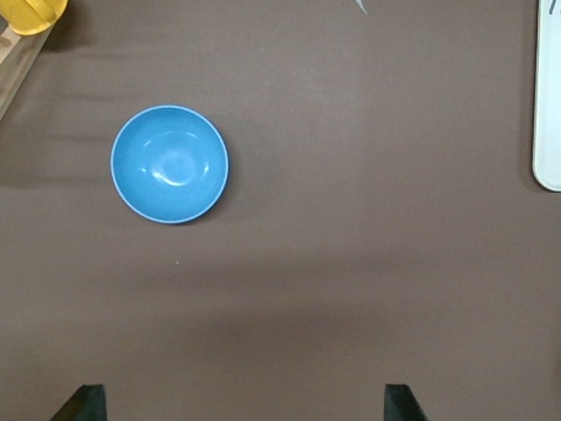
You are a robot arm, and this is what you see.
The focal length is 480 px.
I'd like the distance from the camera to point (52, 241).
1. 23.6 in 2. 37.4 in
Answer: 1
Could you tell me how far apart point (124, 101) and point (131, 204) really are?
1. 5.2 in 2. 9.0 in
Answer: 1
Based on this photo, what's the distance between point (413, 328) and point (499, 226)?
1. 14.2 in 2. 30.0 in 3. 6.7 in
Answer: 3
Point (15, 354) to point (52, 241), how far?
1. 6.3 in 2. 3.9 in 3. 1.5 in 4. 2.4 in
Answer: 1
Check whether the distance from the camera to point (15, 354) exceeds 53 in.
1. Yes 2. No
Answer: 2
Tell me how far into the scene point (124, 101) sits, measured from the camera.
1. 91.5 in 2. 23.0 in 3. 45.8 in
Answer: 2
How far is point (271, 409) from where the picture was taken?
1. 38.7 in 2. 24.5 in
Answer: 2
